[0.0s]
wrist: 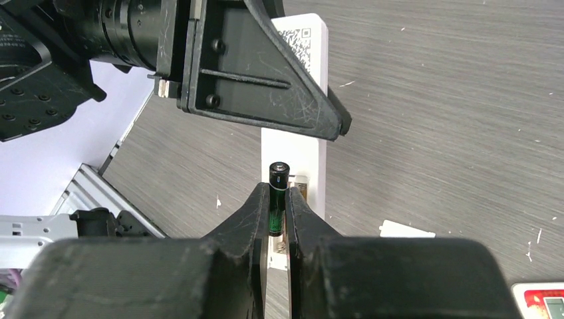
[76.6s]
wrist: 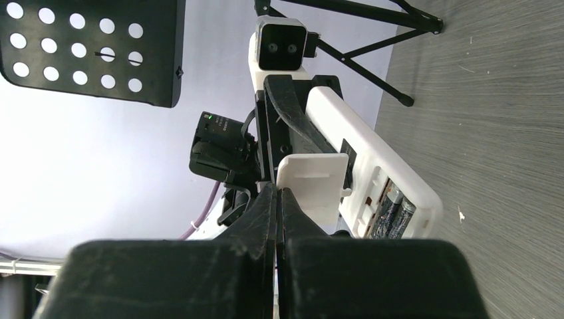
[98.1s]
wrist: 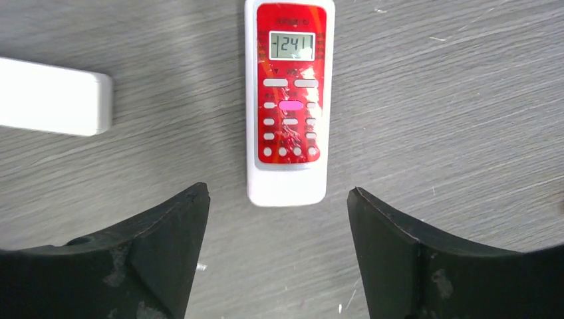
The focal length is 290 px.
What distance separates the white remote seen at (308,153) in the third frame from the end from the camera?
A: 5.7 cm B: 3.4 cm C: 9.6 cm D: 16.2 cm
D
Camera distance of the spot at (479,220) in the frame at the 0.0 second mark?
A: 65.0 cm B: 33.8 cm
B
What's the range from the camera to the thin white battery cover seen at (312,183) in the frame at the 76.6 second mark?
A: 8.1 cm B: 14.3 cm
B
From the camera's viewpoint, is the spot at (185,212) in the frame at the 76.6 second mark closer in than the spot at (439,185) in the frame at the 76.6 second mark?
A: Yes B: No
B
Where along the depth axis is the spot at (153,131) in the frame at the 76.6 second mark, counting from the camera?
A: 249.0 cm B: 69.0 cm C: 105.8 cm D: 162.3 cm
B
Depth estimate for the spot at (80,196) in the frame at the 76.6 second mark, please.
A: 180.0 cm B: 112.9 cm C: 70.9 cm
C
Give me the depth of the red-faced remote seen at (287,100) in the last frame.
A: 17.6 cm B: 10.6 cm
A
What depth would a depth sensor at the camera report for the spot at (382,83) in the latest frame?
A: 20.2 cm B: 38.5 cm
A
